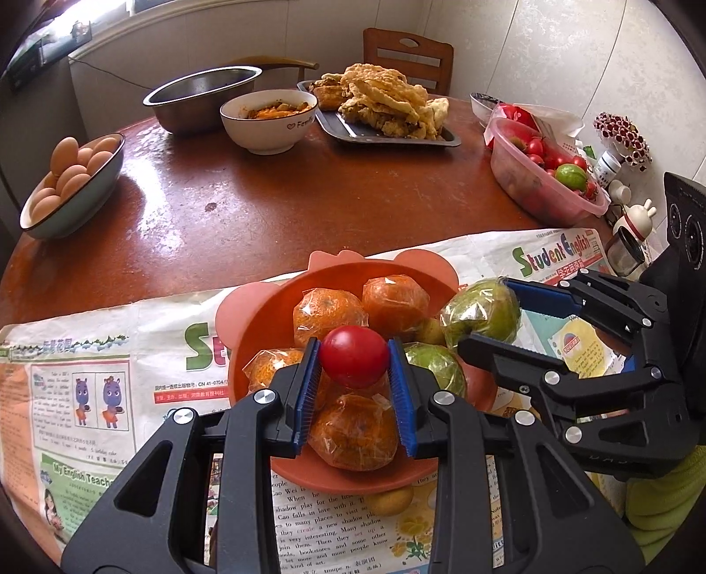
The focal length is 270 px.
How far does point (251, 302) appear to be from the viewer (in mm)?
151

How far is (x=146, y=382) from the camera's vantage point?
13.1cm

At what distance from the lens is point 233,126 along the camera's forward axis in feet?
0.764

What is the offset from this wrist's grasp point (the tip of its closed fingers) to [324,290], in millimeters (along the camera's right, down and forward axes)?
(-16, -30, 21)

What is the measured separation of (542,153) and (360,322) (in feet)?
1.320

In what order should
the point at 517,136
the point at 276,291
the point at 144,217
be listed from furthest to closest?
the point at 517,136 > the point at 144,217 > the point at 276,291

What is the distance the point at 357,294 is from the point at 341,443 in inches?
3.79

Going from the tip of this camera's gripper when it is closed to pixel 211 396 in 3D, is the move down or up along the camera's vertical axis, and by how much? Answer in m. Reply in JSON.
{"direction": "down", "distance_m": 0.033}

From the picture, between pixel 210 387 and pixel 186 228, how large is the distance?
0.146m

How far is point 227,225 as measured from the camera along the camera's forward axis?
217 millimetres

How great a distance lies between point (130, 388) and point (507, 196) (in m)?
0.443

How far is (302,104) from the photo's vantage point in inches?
11.19

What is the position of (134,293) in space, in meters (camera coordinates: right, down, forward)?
(-0.175, 0.009, 0.167)

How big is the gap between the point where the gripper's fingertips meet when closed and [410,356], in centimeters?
3.0

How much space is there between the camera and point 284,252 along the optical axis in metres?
0.209

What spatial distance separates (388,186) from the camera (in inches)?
10.84

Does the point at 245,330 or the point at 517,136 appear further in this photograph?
the point at 517,136

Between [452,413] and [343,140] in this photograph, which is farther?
[343,140]

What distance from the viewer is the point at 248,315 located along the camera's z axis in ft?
0.479

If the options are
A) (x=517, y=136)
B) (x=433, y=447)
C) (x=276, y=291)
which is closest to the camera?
(x=433, y=447)

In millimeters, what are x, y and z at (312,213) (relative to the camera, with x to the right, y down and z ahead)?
(-36, -62, 237)

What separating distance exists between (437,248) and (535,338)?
0.390ft

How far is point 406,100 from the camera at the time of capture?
311 mm

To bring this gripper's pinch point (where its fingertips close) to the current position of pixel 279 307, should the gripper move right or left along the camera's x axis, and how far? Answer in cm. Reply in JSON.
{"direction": "left", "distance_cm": 4.2}

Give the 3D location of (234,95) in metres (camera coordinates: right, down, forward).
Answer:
(-0.155, -0.244, 0.270)

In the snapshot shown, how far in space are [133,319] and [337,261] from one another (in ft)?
0.517

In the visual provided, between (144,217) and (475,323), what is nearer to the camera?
(475,323)
